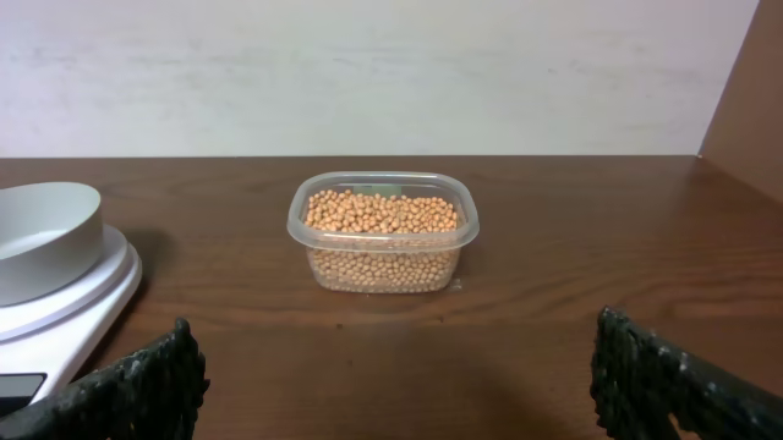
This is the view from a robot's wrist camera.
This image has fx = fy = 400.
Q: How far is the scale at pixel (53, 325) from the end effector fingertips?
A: Approx. 29.8 cm.
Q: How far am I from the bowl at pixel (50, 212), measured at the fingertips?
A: Approx. 36.3 cm.
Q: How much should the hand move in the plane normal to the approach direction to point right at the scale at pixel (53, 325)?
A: Left by 23.5 cm / down by 11.2 cm.
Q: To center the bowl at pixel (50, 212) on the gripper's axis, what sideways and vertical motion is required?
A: Left by 28.0 cm / down by 5.9 cm.
